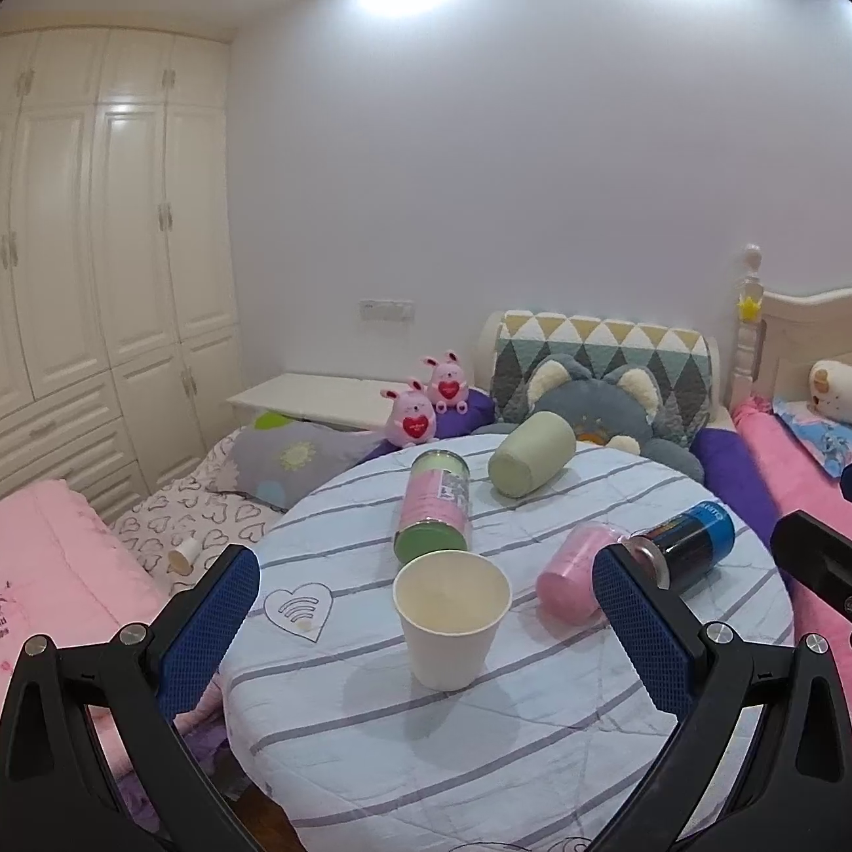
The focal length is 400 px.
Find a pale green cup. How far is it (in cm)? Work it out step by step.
Location: (531, 463)
Opposite edges: (510, 434), (553, 478)
Size in the image = √((553 - 510)² + (478 - 434)²) = 62 px
Physical size ≈ 7.5 cm
Depth = focal length · physical size / size in the image = 400 · 7.5 / 62 = 48.4 cm
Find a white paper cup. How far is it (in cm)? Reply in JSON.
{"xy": [452, 620], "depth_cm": 24.6}
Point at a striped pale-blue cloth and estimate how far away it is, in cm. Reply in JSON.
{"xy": [367, 741], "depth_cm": 20.5}
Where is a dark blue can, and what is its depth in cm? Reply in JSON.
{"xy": [688, 548], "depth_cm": 27.7}
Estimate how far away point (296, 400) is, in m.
1.553
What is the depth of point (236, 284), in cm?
189.1
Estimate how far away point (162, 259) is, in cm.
147.3
